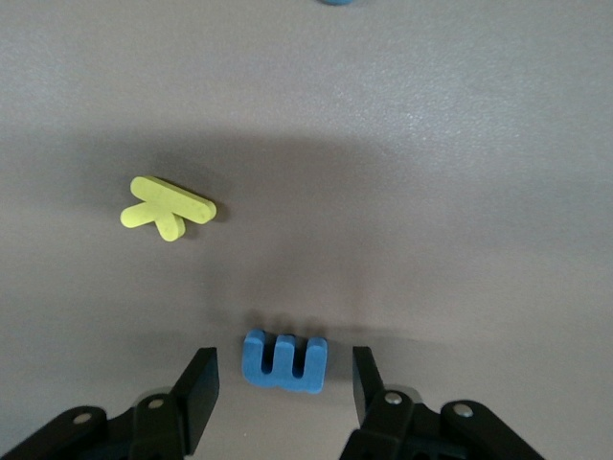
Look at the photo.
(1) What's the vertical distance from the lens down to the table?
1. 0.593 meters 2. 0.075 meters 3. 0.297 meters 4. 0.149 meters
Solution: 4
